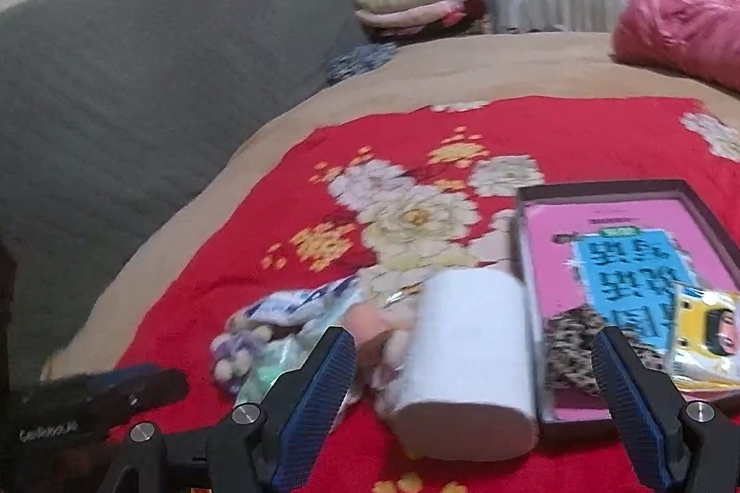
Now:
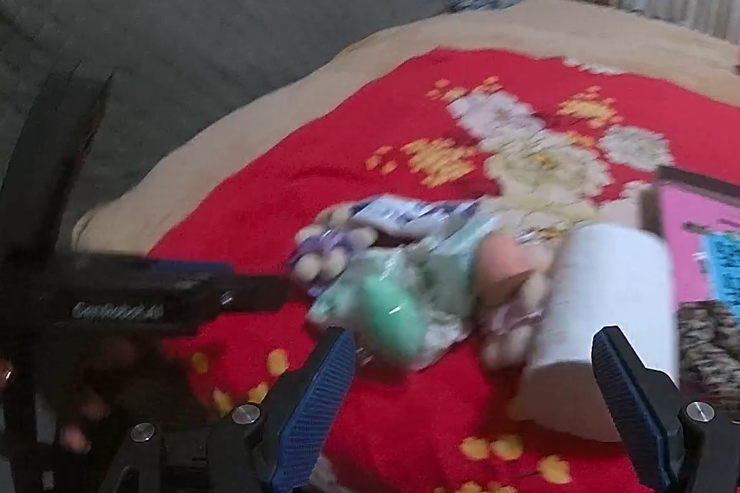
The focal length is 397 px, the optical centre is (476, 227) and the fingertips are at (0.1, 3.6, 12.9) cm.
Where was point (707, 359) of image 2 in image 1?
[574, 365]
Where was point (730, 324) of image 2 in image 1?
[598, 324]
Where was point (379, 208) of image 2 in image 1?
[270, 305]
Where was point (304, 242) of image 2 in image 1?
[217, 349]
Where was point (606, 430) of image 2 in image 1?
[494, 451]
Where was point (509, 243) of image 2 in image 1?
[368, 310]
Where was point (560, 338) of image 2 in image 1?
[407, 385]
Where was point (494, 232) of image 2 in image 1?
[356, 303]
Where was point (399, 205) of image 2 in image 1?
[288, 297]
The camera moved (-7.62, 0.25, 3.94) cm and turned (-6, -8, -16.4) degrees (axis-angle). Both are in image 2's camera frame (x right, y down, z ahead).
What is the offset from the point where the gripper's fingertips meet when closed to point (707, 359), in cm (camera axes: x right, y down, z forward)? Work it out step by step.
Match in image 1: (574, 365)
Lens distortion: too large to triangulate
Depth by eye ≈ 22.5 cm
Right of the camera ≈ 15.7 cm
Down from the camera ≈ 9.0 cm
Offset = (right, down, depth) - fingertips = (15.7, 9.0, 22.5) - (0.1, 3.6, 12.9) = (15.6, 5.4, 9.6) cm
Between the fingers? no
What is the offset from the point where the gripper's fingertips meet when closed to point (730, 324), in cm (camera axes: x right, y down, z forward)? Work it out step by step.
Match in image 1: (598, 324)
Lens distortion: too large to triangulate
Depth by eye ≈ 24.3 cm
Right of the camera ≈ 18.8 cm
Down from the camera ≈ 7.2 cm
Offset = (right, down, depth) - fingertips = (18.8, 7.2, 24.3) - (0.1, 3.6, 12.9) = (18.7, 3.6, 11.4) cm
Between the fingers? no
